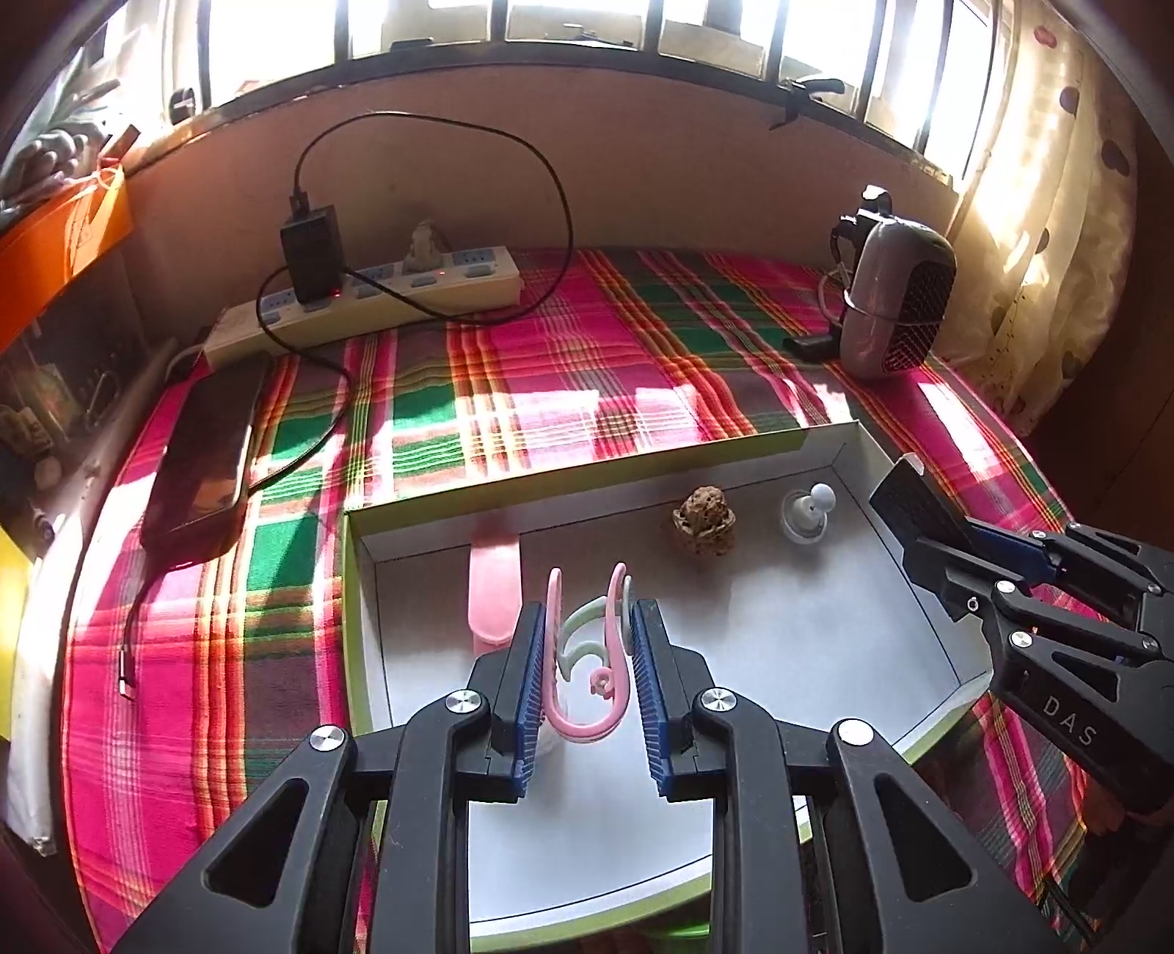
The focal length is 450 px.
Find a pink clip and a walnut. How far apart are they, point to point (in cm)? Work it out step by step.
Pink clip: at (493, 586), depth ≈ 14.4 cm
Walnut: at (702, 520), depth ≈ 16.4 cm
Offset across the image ≈ 7.6 cm
Depth offset = 16.4 - 14.4 = 2.0 cm
Distance = sqrt(offset across the image^2 + depth offset^2) = sqrt(7.6^2 + 2.0^2) = 7.9 cm
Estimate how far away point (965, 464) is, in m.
0.253
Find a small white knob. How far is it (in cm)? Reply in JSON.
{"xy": [806, 509], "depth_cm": 18.1}
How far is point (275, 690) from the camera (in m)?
0.132
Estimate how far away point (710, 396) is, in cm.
25.5
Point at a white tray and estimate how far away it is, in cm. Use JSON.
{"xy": [735, 630], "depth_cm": 16.5}
